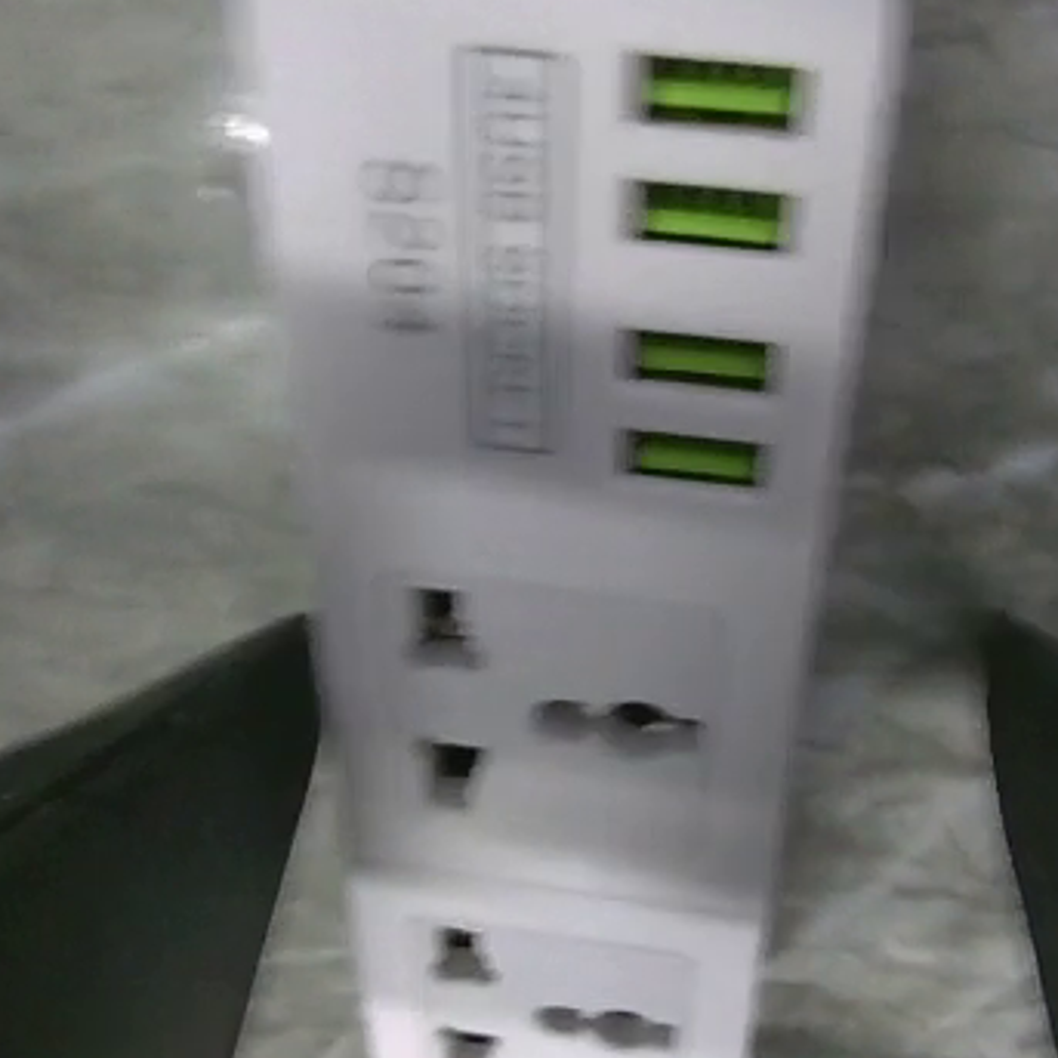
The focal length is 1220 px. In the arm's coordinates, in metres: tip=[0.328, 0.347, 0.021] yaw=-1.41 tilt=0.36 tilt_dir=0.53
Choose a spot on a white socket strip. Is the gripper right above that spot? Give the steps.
White socket strip: pixel (575, 72)
Going straight down, the gripper lands at: (646, 650)
Error right in the picture ≈ 0.001 m
Error up in the picture ≈ 0.074 m
Picture right, in the arm's axes = (cos(yaw), sin(yaw)) = (cos(-1.41), sin(-1.41)) = (0.160, -0.987)
Picture up, in the arm's axes = (-sin(yaw), cos(yaw)) = (0.987, 0.160)
Move = error right · picture right + error up · picture up = 0.001 · (0.160, -0.987) + 0.074 · (0.987, 0.160) = (0.073, 0.011) m
New position = tip + move = (0.328, 0.347) + (0.073, 0.011) = (0.401, 0.358) m
Distance to move = √(0.073² + 0.011²) = 0.074 m
Lined up (within 0.02 m)? 0.074 ≥ 0.02, so no
